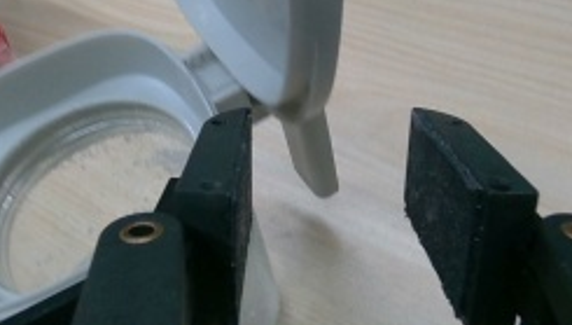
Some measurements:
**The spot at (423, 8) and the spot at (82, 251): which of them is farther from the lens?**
The farther one is the spot at (423, 8).

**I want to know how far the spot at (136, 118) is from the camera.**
Its depth is about 15.9 cm.

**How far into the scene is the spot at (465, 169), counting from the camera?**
The depth is 7.9 cm.

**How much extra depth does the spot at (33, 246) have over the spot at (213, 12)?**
Just about 8.9 cm.

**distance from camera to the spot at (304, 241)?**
21.7 cm.

